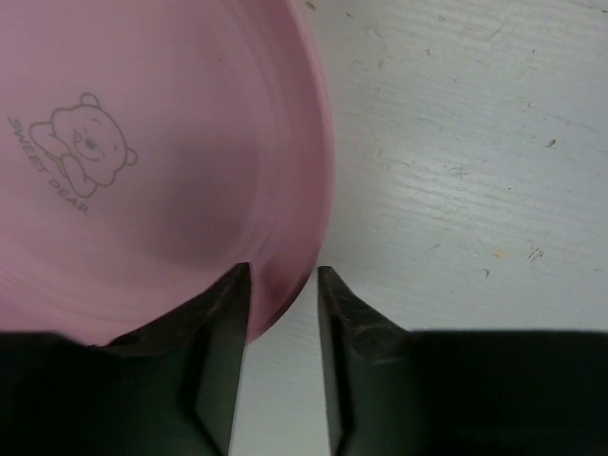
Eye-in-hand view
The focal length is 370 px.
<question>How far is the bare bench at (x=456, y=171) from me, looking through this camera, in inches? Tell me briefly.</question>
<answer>Measured from the camera, the bare bench at (x=456, y=171) is 5.3 inches away.</answer>
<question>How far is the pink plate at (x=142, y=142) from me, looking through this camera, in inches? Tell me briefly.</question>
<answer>Measured from the camera, the pink plate at (x=142, y=142) is 5.6 inches away.</answer>
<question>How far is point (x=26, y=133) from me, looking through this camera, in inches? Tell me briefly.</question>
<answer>Measured from the camera, point (x=26, y=133) is 5.8 inches away.</answer>
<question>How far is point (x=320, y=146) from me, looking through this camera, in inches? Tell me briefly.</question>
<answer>Measured from the camera, point (x=320, y=146) is 5.2 inches away.</answer>
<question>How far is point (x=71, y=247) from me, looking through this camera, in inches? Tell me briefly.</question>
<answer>Measured from the camera, point (x=71, y=247) is 6.8 inches away.</answer>
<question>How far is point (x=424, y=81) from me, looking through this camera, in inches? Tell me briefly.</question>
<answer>Measured from the camera, point (x=424, y=81) is 4.8 inches away.</answer>
